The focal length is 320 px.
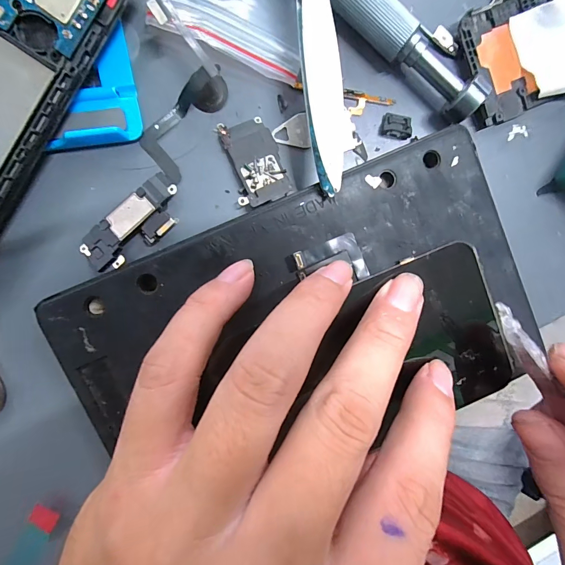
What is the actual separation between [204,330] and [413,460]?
74 mm

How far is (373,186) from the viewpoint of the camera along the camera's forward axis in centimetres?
12.7

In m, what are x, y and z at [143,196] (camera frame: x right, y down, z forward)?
(-0.054, -0.034, 0.127)

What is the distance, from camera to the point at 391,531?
3.37 inches

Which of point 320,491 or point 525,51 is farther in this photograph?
point 525,51

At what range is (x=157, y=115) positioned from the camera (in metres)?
0.13

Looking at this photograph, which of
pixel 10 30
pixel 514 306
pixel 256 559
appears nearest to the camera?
pixel 256 559

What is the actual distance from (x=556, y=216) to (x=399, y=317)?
4.27 inches

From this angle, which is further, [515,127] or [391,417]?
[515,127]

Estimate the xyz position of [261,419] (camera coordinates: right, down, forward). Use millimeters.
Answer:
(-5, 34, 80)

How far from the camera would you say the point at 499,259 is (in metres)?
0.14

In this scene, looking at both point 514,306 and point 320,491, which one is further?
point 514,306

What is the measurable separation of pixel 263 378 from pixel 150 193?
8.8 cm

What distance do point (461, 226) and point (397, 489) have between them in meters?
0.10

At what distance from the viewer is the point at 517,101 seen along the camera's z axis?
145mm

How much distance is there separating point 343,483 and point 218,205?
108 mm

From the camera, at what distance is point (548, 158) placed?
0.15 meters

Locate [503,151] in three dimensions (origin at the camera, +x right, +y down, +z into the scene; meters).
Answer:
(0.103, -0.061, 0.152)

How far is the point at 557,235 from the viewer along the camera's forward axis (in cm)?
15.6

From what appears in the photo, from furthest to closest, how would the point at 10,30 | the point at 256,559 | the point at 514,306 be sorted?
1. the point at 514,306
2. the point at 10,30
3. the point at 256,559

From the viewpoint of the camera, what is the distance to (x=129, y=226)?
125mm

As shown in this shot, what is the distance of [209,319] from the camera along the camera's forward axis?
0.330ft

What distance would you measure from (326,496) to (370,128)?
138 mm
